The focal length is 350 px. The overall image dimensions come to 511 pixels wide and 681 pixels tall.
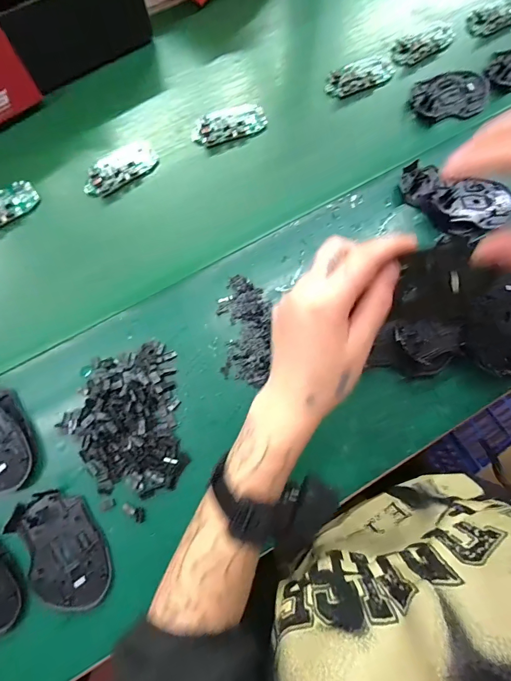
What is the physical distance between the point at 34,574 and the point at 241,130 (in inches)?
21.89

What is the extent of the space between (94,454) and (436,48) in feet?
2.26

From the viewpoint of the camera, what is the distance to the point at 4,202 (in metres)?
0.44

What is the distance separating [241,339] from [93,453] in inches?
7.66

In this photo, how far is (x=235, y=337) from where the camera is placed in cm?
39.7

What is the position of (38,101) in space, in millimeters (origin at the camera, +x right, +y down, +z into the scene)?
(-286, -315, 463)

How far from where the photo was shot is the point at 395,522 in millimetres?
336

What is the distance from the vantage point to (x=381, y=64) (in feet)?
1.63

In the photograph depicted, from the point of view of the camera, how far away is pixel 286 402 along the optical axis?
9.72 inches

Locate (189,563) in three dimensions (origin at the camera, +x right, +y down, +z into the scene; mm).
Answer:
(-47, 161, 253)

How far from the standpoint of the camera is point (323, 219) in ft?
1.43

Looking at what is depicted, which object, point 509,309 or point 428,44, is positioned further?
point 428,44

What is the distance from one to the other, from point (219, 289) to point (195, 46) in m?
0.44

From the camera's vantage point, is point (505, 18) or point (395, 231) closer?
point (395, 231)

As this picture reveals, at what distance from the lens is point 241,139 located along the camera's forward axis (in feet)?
1.55

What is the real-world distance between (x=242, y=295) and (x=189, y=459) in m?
0.19

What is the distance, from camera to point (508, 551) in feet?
0.72

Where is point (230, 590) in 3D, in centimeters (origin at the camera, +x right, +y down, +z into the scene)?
(-1.8, 17.6, 24.8)

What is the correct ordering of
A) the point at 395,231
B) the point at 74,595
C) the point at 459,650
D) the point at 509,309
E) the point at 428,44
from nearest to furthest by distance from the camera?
the point at 459,650 → the point at 74,595 → the point at 509,309 → the point at 395,231 → the point at 428,44

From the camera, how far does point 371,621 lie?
0.705 feet

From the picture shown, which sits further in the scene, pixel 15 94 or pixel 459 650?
pixel 15 94

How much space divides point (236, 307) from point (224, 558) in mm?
248

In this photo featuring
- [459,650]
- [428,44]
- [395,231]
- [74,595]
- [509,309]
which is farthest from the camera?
[428,44]
